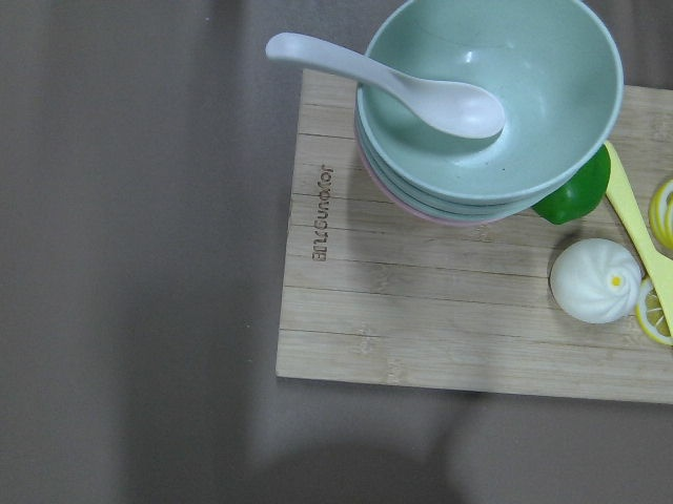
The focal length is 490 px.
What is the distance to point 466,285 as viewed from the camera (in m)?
0.36

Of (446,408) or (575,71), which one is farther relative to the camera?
(446,408)

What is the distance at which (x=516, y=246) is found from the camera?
0.36m

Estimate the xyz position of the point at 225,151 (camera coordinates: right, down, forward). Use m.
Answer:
(-0.085, -0.075, 0.367)

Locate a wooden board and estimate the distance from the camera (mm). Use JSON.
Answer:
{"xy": [421, 315], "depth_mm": 354}

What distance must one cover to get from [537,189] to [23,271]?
348 mm

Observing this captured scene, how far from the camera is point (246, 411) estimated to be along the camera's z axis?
351 mm

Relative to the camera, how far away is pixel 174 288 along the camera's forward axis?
1.168 feet

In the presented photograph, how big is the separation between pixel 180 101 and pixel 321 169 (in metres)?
0.12

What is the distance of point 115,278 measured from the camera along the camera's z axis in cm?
35.5

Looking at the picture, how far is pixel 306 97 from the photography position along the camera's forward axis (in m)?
0.36

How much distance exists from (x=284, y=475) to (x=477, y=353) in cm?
16.5

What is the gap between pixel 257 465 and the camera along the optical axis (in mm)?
348

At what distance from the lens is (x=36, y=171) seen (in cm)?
35.9

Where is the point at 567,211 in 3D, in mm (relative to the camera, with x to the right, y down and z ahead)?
(154, -26, 326)

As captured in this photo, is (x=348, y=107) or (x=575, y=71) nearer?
(x=575, y=71)

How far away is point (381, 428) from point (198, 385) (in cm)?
13.6
